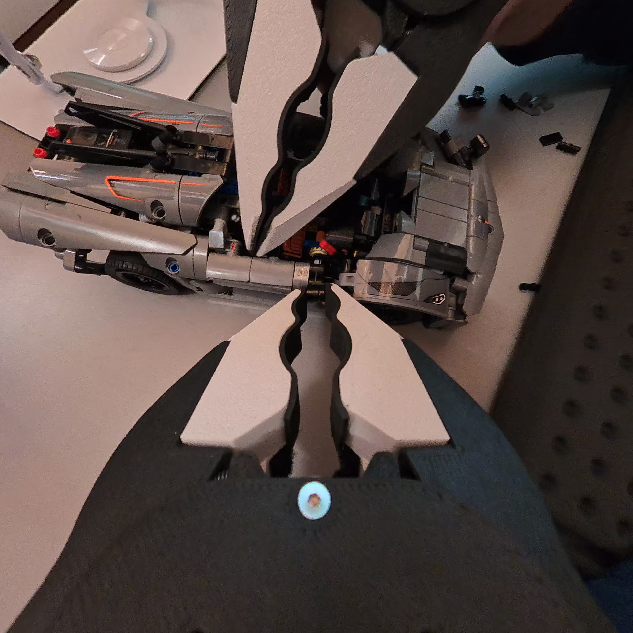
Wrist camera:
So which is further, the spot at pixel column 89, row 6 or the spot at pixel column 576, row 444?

spot at pixel column 89, row 6

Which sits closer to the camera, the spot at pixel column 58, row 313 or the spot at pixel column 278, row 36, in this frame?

spot at pixel column 278, row 36

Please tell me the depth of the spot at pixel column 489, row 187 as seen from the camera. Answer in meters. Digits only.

0.166

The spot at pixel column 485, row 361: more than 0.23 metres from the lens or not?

no

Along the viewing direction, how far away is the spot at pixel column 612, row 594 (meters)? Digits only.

0.132

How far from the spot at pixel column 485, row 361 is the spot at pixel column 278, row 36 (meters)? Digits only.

0.204

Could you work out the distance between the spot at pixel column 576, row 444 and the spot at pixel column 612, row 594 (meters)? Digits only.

0.069

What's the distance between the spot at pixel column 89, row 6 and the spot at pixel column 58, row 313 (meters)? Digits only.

0.314

